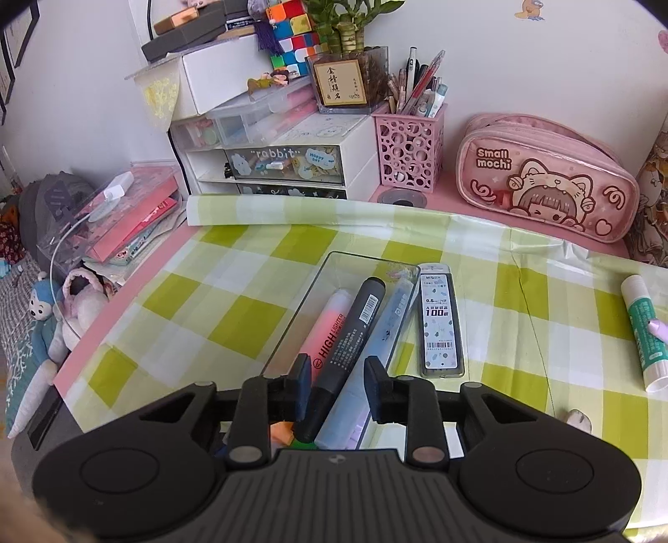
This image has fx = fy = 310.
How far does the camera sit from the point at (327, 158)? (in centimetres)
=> Around 27.7 cm.
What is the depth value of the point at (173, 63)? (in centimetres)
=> Roughly 20.7 cm.
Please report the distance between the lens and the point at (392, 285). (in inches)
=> 8.8 in.
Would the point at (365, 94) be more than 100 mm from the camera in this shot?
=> yes
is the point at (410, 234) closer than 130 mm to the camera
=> no
